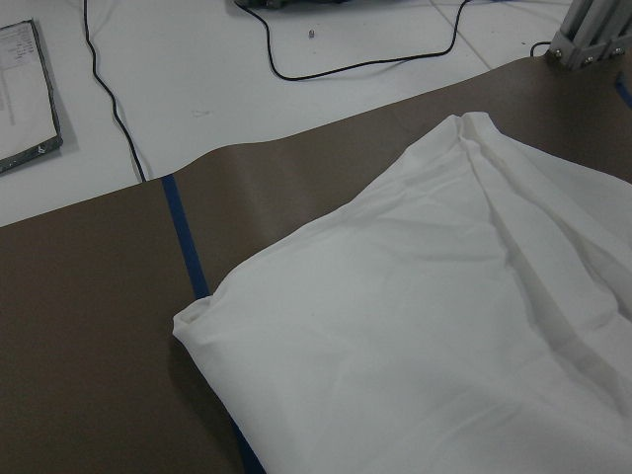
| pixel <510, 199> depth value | 354 mm |
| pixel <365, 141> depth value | 389 mm |
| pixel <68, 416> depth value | 283 mm |
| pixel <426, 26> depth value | 629 mm |
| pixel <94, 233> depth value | 349 mm |
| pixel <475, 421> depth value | 272 mm |
